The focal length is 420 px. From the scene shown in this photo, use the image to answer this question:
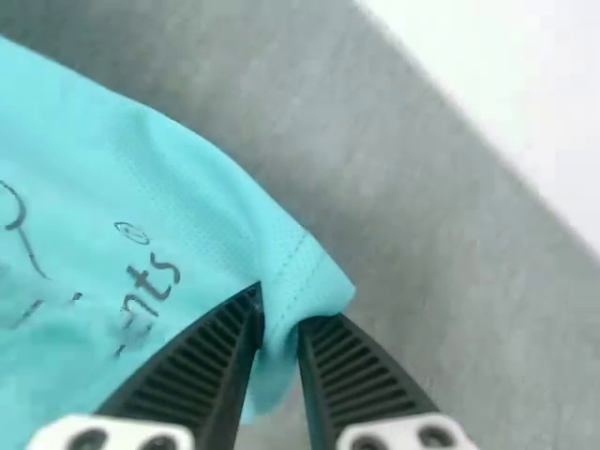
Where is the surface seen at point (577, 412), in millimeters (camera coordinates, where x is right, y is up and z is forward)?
(233, -158, 351)

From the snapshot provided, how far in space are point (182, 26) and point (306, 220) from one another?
0.161m

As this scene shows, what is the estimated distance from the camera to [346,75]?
332 mm

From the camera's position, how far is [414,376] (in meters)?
0.309

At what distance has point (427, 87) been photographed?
356 millimetres

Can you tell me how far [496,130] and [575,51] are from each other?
0.297ft

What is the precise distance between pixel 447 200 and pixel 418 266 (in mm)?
62

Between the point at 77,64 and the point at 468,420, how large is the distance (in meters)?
0.368

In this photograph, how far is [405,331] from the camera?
0.313m

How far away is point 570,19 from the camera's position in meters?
0.269

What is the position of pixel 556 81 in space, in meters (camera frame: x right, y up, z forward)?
(0.185, 0.101, 0.304)

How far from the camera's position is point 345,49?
1.103ft

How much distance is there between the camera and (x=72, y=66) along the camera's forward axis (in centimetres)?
27.3

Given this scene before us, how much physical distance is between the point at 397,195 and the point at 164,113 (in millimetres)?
180

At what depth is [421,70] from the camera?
357 millimetres

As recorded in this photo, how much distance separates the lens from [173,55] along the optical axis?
0.293 m

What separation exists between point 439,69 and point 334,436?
13.47 inches

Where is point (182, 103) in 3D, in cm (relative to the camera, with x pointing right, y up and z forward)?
(-7.7, 8.1, 28.9)
